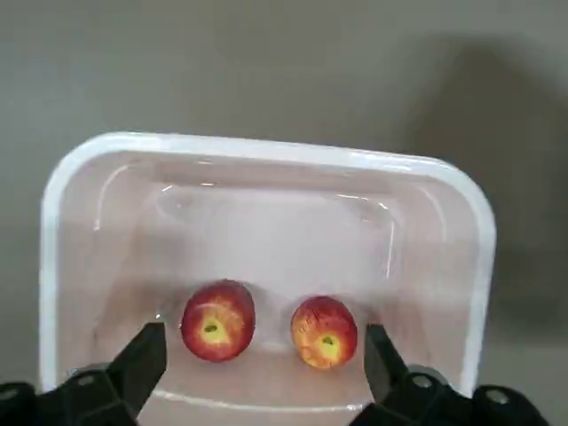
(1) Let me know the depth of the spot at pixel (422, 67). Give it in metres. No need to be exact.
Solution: That's 0.37 metres.
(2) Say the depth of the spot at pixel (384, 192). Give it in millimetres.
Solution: Maybe 369 millimetres.
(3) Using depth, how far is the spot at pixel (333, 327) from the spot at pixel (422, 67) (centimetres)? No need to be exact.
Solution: roughly 29 centimetres
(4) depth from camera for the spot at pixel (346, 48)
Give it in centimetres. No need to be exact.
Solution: I'd say 37 centimetres.
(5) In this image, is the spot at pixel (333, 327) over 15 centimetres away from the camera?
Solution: Yep
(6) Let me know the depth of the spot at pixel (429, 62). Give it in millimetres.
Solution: 371 millimetres or so.
